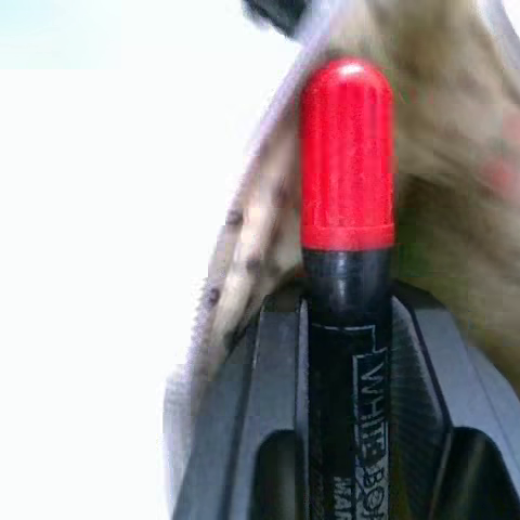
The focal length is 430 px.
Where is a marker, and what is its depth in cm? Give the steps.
Pixel: (347, 151)
Opposite edges: (308, 289), (391, 288)
Size in the image = sqrt((391 - 308)**2 + (289 - 288)**2) = 83 px
Real size ~ 1.7 cm
Depth = focal length * real size / size in the image = 430 * 1.7 / 83 = 8.8 cm
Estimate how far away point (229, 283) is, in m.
0.09
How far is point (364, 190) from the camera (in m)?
0.08
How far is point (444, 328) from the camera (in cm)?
7.3
